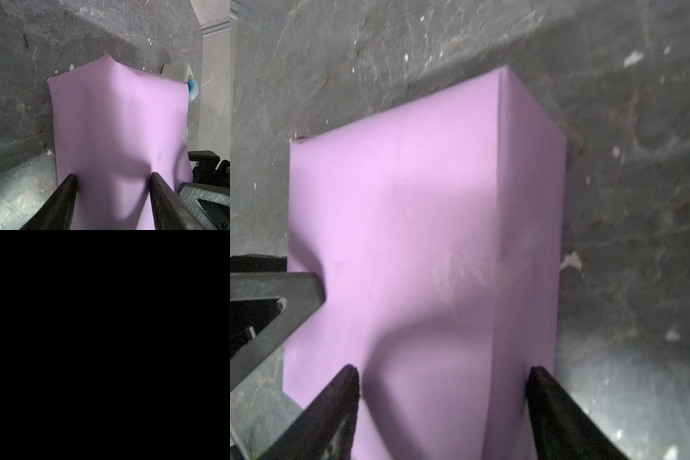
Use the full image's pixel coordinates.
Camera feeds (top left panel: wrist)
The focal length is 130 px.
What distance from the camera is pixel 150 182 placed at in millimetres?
87

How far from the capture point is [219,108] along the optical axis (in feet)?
1.89

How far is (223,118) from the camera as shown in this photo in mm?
571

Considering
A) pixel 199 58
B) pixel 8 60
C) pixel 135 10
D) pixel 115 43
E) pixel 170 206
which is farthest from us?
pixel 199 58

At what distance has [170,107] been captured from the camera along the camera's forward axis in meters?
0.12

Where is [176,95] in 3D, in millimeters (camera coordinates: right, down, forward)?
(63, -19, 132)

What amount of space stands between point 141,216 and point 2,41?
15.1 cm

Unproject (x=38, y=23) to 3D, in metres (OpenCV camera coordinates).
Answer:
(-0.063, -0.071, 0.101)

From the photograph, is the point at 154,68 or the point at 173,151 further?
the point at 154,68

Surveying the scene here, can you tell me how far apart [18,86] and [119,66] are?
80mm

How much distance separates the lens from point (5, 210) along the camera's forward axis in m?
0.10

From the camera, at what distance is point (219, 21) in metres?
0.53

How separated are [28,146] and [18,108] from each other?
3.0cm

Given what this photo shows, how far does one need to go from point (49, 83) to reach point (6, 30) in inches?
1.70

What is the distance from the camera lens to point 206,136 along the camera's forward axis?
612 millimetres

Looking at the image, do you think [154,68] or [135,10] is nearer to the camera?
[135,10]

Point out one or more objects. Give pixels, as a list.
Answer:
- purple paper (118, 129)

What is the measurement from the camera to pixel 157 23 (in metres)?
0.25
